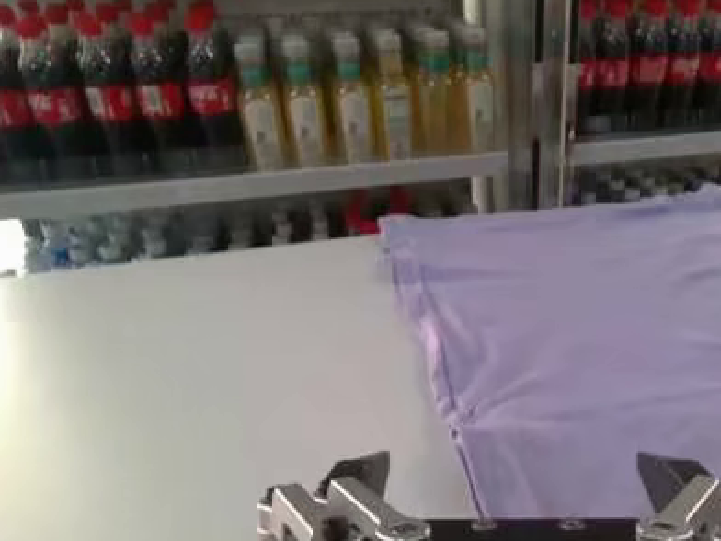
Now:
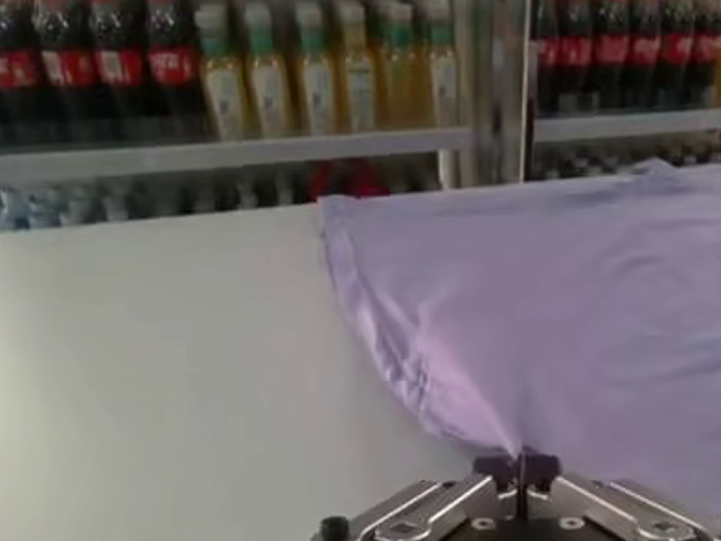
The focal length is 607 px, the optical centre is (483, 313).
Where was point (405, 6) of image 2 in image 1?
[441, 32]
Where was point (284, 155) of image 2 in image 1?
[319, 184]
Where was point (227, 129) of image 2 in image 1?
[264, 159]
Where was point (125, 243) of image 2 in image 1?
[171, 280]
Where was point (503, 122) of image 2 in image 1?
[541, 145]
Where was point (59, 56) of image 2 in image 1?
[102, 91]
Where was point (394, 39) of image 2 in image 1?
[431, 65]
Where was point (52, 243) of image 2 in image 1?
[97, 281]
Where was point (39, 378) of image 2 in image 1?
[87, 429]
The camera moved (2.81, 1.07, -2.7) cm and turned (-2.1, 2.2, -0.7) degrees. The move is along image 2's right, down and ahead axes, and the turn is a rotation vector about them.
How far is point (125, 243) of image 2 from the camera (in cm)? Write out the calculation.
Same point in image 1: (171, 280)
Lens distortion: small
Without the rotation = (171, 280) rotated by (2.1, -2.2, 0.7) degrees = (141, 253)
Shift in x = 141 - 125 = 16 px
Pixels from centre = 141 - 483 = -342 px
Depth = (focal length * move right - pixels from centre * move ahead) / shift = (607 * 2.81 - (-342) * (-2.7)) / 16 = (1705.67 - 923.4) / 16 = 782.27 / 16 = 48.9 cm
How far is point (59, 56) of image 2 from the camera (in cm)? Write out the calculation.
Same point in image 1: (102, 91)
Lens distortion: small
Without the rotation = (102, 91) rotated by (2.1, -2.2, 0.7) degrees = (66, 54)
Shift in x = 66 - 59 = 7 px, too small to triangulate
Estimated depth: about 85.8 cm
